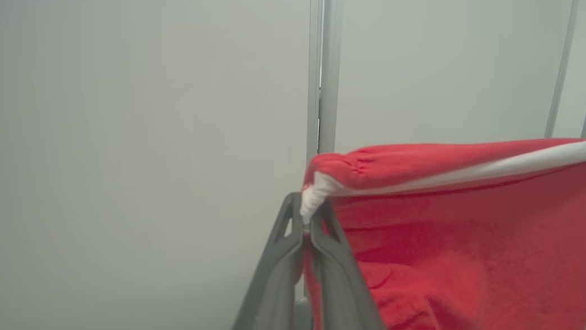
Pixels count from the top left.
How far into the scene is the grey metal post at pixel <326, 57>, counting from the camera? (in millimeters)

About 613 mm.

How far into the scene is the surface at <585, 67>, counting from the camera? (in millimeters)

About 983 mm.

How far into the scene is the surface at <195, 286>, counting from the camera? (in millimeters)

About 580 mm.

